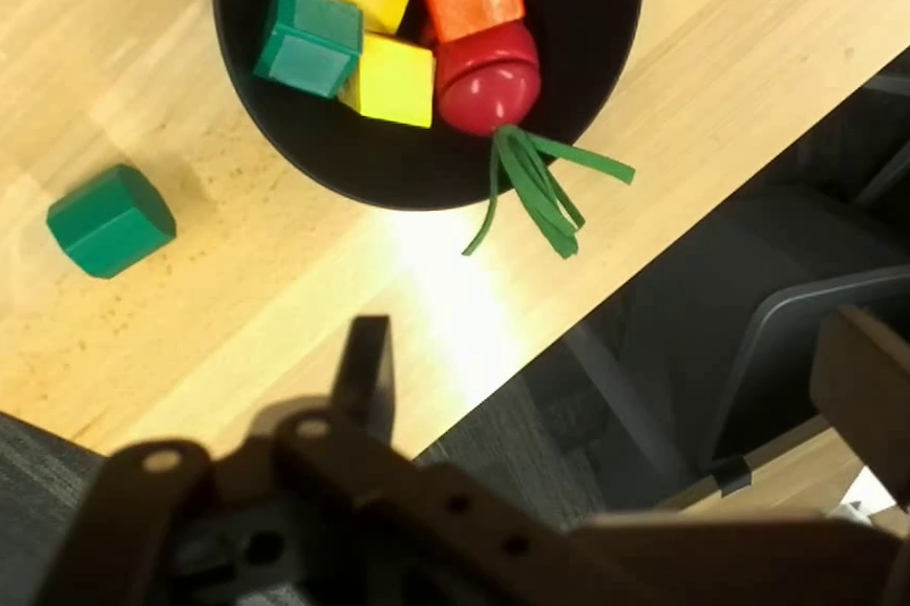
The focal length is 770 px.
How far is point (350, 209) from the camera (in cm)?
40.9
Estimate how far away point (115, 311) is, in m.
0.400
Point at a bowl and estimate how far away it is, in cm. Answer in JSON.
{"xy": [387, 170], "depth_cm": 34.6}
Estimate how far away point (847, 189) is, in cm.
154.5
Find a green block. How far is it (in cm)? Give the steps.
Pixel: (110, 220)
Opposite edges: (63, 250), (158, 192)
Span in pixels = √((158 − 63)² + (250 − 192)²) = 111 px
True span ≈ 4.8 cm
Depth = focal length × true span ÷ span in pixels = 770 × 4.8 ÷ 111 = 33.3 cm
